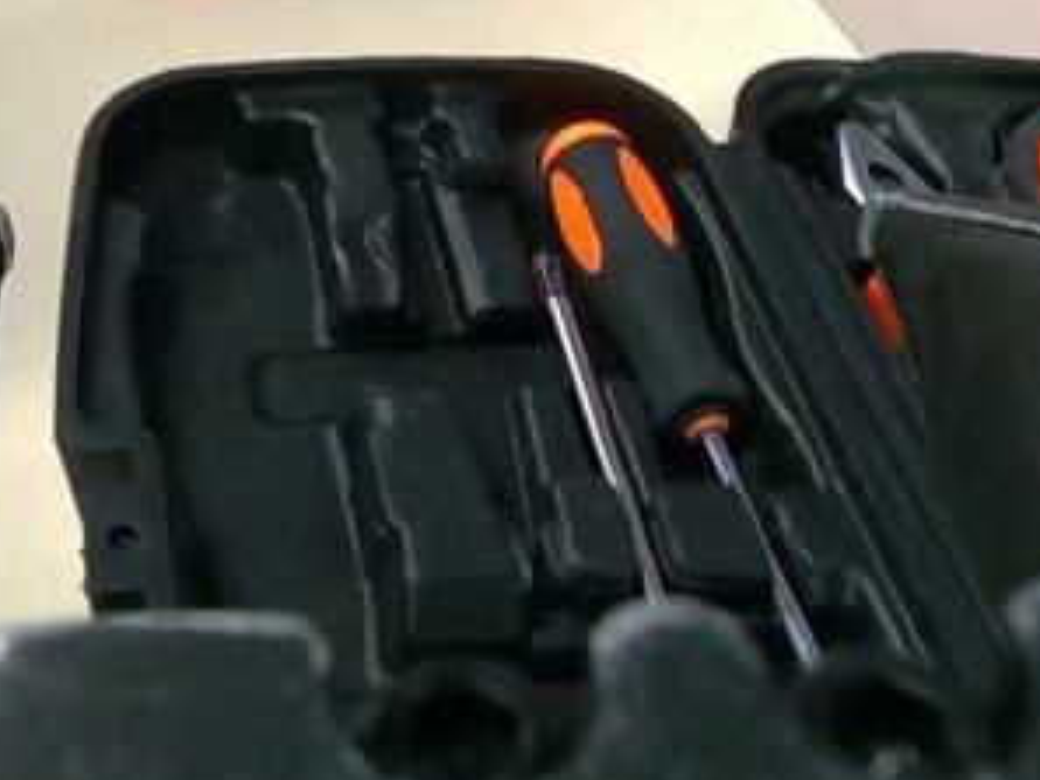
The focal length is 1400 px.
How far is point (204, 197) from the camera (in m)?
0.292
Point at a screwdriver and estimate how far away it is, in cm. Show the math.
Location: (625, 250)
Endpoints: (648, 415), (738, 376)
Apparent size = √((738 - 648)² + (415 - 376)²) = 98 px
Actual size ≈ 1.9 cm
Depth = focal length × actual size / apparent size = 1400 × 1.9 / 98 = 27.1 cm
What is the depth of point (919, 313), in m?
0.096
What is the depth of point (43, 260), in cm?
28.7
